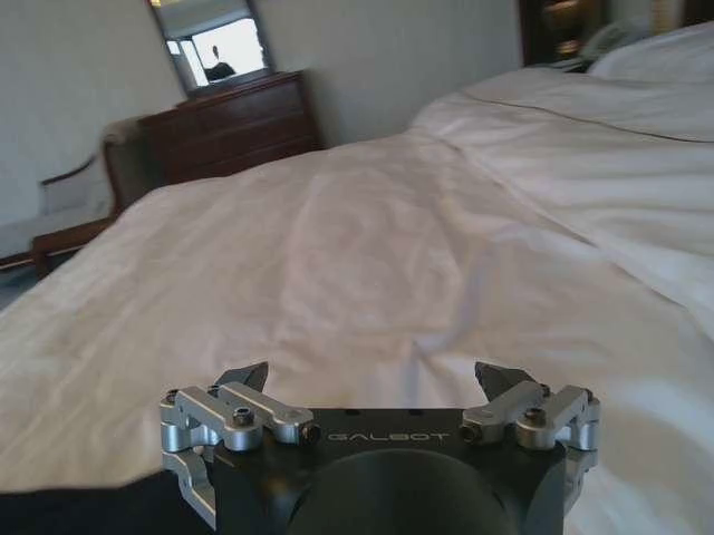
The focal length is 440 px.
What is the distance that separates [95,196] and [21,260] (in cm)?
65.2

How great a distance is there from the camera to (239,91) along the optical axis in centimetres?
285.5

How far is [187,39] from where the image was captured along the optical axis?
3110mm

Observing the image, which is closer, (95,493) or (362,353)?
(95,493)

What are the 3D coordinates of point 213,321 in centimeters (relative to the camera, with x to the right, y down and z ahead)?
(-19.5, 7.2, 61.3)

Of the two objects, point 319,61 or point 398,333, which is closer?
point 398,333

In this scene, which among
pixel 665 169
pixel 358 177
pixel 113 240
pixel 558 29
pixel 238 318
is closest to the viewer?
pixel 665 169

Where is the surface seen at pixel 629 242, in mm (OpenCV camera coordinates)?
(272, -27, 424)

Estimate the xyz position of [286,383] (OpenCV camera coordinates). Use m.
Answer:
(-0.070, 0.120, 0.460)

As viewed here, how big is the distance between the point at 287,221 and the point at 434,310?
476mm

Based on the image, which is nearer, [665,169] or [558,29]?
[665,169]

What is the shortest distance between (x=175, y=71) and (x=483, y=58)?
89.53 inches

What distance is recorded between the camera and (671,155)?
49.2 cm

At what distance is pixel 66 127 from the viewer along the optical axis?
11.095 feet

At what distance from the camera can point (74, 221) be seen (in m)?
3.024

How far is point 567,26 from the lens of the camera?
6.517 feet

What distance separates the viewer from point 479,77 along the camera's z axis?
10.741ft

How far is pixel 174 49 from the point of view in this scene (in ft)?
10.238

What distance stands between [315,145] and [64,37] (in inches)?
78.37

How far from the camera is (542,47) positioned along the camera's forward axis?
3.051 metres

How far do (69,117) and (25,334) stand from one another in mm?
3357

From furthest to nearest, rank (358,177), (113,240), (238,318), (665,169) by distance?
1. (113,240)
2. (358,177)
3. (238,318)
4. (665,169)

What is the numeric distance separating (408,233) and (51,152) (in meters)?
3.821
